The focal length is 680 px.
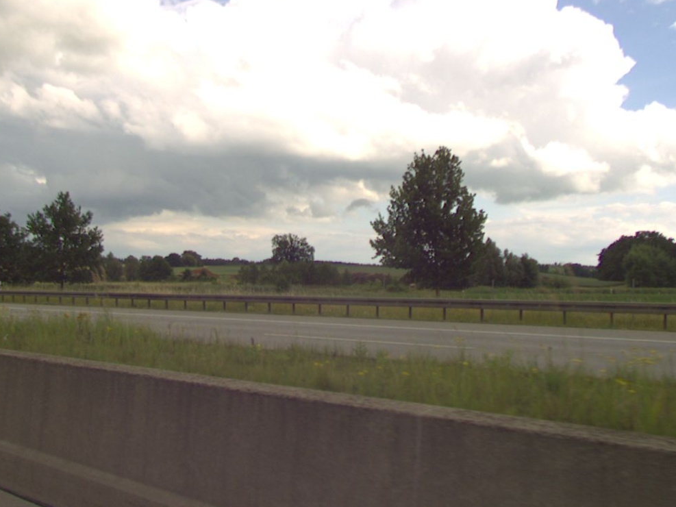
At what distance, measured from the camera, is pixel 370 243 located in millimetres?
39531

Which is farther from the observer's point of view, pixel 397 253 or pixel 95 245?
pixel 95 245

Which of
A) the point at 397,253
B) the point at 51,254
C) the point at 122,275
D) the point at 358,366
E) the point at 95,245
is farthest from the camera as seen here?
the point at 95,245

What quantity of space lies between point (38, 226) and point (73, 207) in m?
3.84

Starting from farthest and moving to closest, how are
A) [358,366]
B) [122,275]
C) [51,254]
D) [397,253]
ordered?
[51,254], [397,253], [358,366], [122,275]

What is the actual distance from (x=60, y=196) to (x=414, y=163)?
3714cm

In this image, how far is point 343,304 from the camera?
1012 inches

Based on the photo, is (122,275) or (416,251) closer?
(122,275)

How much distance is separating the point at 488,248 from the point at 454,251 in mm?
2469

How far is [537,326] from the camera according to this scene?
70.0 ft

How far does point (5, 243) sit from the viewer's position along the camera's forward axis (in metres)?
67.3

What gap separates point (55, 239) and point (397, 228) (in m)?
34.4

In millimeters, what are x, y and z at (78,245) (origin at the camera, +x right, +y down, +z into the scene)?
(-23671, -706, 60608)

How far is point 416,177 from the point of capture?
38.8 m

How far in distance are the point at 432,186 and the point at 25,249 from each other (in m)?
38.6

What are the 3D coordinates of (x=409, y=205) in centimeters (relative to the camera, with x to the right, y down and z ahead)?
(407, -266, 3975)

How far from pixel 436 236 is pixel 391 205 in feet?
10.4

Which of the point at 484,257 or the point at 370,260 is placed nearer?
the point at 484,257

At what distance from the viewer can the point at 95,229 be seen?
6132cm

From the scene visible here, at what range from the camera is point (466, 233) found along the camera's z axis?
35.1 metres

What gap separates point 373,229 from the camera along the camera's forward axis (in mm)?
38610

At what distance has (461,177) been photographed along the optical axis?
37.0 metres

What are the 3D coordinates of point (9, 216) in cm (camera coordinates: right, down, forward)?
(-3312, -360, 6643)
